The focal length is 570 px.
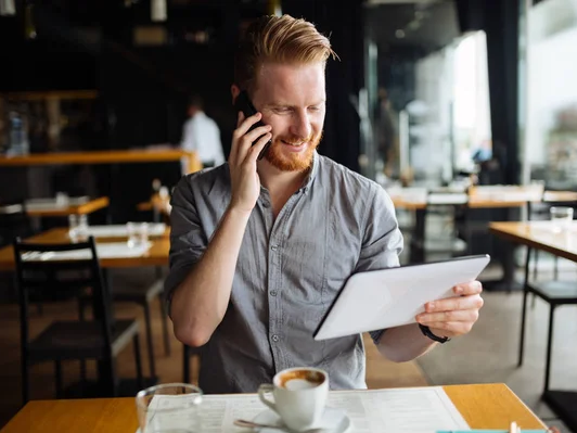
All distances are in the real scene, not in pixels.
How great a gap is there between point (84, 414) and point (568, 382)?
286 centimetres

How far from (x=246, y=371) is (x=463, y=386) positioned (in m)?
0.52

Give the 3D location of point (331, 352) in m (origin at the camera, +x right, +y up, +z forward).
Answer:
(0.10, -0.33, 1.38)

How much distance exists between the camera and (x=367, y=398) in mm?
1055

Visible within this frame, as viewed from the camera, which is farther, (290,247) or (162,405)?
(290,247)

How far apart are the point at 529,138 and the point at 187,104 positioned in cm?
610

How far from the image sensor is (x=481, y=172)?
6.22 metres

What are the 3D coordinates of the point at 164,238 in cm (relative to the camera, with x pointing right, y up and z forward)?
(-69, -12, 312)

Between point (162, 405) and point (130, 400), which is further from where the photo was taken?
point (130, 400)

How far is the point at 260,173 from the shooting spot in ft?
4.87

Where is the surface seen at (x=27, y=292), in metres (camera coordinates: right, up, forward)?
(-1.13, -0.33, 2.46)

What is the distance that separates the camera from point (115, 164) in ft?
21.8

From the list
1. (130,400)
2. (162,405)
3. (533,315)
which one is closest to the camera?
(162,405)

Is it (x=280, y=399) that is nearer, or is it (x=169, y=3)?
(x=280, y=399)

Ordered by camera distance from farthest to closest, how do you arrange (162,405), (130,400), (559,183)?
(559,183) → (130,400) → (162,405)

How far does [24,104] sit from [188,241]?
10981mm

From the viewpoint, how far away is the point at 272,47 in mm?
1342

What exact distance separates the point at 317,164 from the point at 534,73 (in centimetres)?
543

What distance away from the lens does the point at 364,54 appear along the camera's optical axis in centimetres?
709

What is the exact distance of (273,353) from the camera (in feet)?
4.45

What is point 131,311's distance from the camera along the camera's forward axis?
461cm

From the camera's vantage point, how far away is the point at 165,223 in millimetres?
3560

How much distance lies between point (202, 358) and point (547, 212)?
11.2 feet
